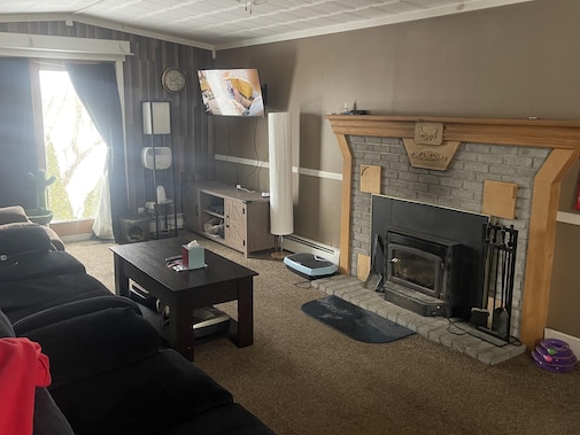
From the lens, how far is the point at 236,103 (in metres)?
5.89

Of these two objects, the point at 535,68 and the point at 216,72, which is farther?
the point at 216,72

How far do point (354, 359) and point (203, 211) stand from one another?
3.37 meters

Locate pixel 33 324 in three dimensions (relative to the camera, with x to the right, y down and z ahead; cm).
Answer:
(-116, 49, 248)

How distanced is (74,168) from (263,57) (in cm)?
247

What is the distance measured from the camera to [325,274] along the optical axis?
492 centimetres

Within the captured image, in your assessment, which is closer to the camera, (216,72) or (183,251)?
(183,251)

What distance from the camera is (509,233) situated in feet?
11.9

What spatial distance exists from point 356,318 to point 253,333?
0.81m

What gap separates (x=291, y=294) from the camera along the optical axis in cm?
455

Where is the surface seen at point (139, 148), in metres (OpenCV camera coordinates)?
(-1.75, -0.80, 6.34)

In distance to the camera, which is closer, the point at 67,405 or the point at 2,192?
the point at 67,405

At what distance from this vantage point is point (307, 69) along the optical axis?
5.32 m

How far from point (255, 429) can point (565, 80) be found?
2764 millimetres

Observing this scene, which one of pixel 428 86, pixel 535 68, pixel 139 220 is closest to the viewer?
pixel 535 68

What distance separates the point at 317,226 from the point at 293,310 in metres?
1.42

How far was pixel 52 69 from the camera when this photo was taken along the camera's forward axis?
5.69 metres

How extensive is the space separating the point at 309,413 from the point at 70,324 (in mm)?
1289

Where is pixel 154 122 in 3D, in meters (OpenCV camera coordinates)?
(-1.52, -1.07, 6.11)

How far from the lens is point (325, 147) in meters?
5.21

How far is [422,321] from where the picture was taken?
3.90 meters

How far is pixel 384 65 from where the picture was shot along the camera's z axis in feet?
14.8

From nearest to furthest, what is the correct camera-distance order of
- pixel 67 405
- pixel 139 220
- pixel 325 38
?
pixel 67 405
pixel 325 38
pixel 139 220
